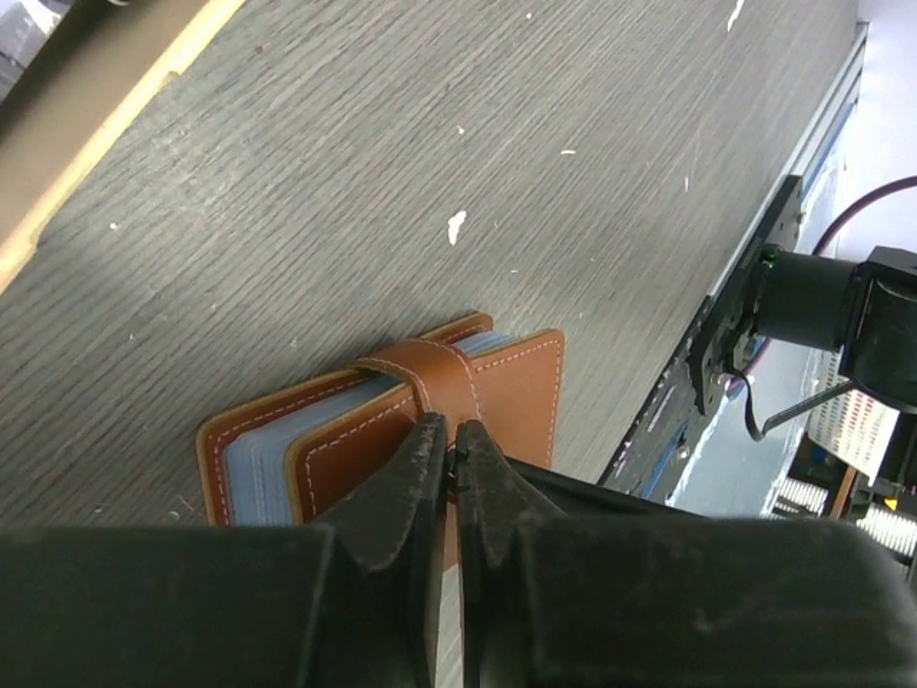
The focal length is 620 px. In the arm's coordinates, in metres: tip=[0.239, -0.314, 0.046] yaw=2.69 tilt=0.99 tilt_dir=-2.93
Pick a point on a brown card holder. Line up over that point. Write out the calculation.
Brown card holder: at (493, 387)
Where the gripper would land: (356, 388)
Gap right in the image ≈ 0.024 m
Gap up in the image ≈ 0.001 m
Image right, in the arm's axes = (cos(yaw), sin(yaw)) = (cos(2.69), sin(2.69)) = (-0.900, 0.436)
Image up, in the arm's axes = (-sin(yaw), cos(yaw)) = (-0.436, -0.900)
Move = gap right × image right + gap up × image up = 0.024 × (-0.900, 0.436) + 0.001 × (-0.436, -0.900) = (-0.022, 0.010) m
Goal = tip + move = (0.239, -0.314) + (-0.022, 0.010) = (0.217, -0.304) m
Length of the move = √((-0.022)² + 0.010²) = 0.024 m
Lined up to begin with (within 0.02 m)? 0.024 ≥ 0.02, so no
